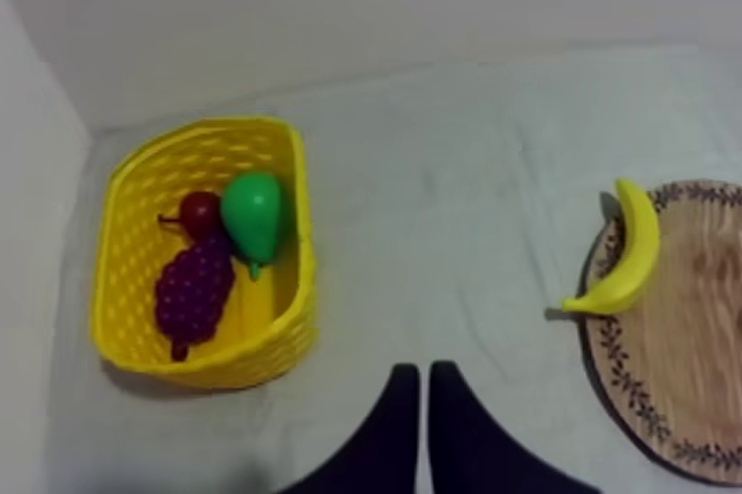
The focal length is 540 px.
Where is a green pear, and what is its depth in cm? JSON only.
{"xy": [251, 215], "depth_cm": 47.5}
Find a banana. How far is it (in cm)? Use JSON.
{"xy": [629, 251], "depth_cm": 46.8}
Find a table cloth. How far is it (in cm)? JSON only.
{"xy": [431, 223], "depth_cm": 53.5}
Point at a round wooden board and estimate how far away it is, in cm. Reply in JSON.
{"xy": [735, 348], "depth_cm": 44.0}
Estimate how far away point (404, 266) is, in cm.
51.2
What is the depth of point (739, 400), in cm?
40.9
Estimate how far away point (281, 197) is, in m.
0.494
